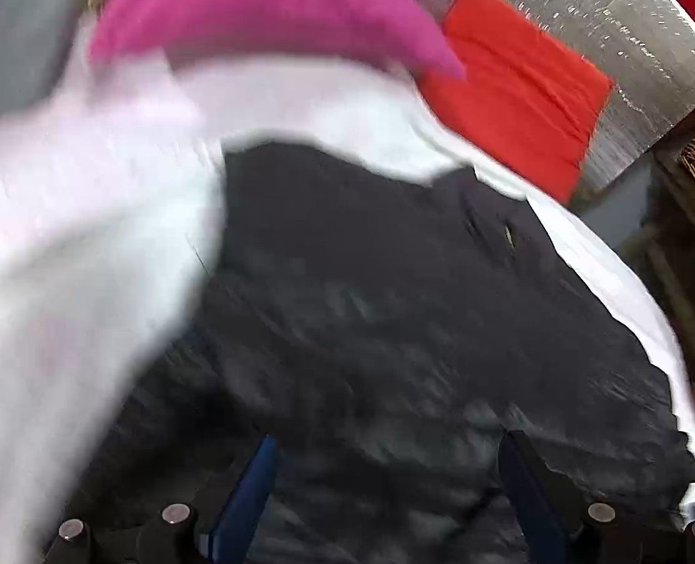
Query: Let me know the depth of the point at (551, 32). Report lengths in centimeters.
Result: Roughly 63.3 centimeters.
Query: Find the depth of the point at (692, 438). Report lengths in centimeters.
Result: It's about 39.7 centimeters away.
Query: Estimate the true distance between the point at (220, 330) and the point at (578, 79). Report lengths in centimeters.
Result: Roughly 86.0 centimeters.
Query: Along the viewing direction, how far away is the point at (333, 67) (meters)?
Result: Maybe 0.387 meters.
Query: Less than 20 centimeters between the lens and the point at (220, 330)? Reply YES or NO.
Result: YES
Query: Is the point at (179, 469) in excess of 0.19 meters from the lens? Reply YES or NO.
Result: NO
